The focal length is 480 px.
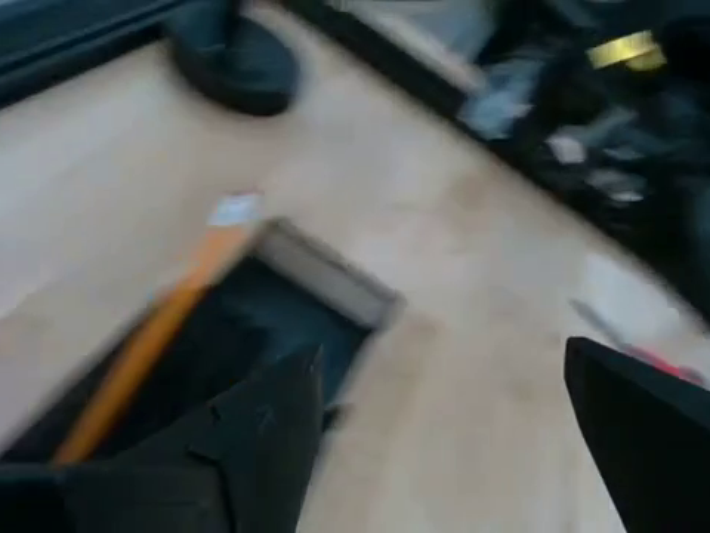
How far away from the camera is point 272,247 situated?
32.9 cm

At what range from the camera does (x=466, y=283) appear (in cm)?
42.6

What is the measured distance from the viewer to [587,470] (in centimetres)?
36.2

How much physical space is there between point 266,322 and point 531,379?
22.6cm

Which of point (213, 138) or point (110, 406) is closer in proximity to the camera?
point (110, 406)

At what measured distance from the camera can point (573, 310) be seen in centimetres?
46.6

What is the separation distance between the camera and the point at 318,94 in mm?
494

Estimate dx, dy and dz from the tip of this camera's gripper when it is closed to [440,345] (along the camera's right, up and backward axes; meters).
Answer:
(0.048, -0.042, -0.266)

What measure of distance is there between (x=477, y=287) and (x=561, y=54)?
288mm

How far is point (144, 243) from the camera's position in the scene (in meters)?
0.326

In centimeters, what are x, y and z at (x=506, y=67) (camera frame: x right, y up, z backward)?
(21.3, 27.9, -65.5)

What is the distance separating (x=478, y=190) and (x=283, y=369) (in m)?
0.460

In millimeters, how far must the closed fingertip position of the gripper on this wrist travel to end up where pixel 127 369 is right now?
158

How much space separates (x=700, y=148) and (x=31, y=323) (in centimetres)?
37.7

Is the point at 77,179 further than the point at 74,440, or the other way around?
the point at 77,179

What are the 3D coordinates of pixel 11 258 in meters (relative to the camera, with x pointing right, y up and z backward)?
(-0.193, 0.004, -0.287)

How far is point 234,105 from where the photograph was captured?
0.426m

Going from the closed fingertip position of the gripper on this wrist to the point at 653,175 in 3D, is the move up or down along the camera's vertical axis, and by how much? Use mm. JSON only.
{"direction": "up", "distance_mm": 71}

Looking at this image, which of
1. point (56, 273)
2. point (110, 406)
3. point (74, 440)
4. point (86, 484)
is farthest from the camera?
point (56, 273)

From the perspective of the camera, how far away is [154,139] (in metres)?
0.377

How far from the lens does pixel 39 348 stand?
0.267 m

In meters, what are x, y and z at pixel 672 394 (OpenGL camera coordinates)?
(0.049, -0.020, -0.069)

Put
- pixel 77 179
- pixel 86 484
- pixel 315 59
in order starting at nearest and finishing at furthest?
pixel 86 484 < pixel 77 179 < pixel 315 59

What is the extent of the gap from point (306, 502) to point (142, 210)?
0.217m

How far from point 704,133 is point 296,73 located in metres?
0.337

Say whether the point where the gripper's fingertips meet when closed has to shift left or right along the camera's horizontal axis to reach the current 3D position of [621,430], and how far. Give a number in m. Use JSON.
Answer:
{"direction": "right", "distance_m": 0.026}

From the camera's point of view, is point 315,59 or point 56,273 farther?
point 315,59
